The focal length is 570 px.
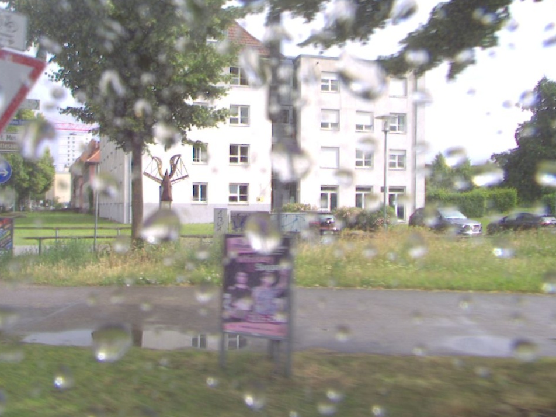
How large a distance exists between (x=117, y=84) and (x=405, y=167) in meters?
36.7

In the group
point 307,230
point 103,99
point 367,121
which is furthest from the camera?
point 367,121

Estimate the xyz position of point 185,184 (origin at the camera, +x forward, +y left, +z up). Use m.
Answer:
(39.60, 6.51, 1.64)

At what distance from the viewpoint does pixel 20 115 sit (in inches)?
190

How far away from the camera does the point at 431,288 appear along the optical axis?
10.5 m

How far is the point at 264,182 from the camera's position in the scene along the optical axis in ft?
137

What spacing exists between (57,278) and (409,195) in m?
38.2

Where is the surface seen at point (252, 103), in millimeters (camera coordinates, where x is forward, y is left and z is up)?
(41427, 1904, 7264)

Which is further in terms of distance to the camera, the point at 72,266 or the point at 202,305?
the point at 72,266

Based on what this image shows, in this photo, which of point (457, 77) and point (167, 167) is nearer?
point (457, 77)

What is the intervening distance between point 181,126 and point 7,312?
7927mm

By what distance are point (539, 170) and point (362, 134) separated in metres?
34.9

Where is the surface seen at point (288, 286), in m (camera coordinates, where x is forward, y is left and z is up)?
(5.07, -0.08, -0.66)

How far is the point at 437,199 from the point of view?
47.2m

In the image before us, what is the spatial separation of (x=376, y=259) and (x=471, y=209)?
38400 millimetres

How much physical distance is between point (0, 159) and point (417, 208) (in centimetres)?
3744

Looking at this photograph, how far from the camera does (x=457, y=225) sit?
30.4 m

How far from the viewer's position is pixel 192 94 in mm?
13558

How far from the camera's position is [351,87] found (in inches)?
1744

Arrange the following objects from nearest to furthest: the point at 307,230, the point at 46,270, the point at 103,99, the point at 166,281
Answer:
the point at 166,281 → the point at 46,270 → the point at 103,99 → the point at 307,230

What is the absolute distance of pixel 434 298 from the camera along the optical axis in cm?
976

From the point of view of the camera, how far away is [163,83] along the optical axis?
13429mm

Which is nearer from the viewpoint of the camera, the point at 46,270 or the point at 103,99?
the point at 46,270
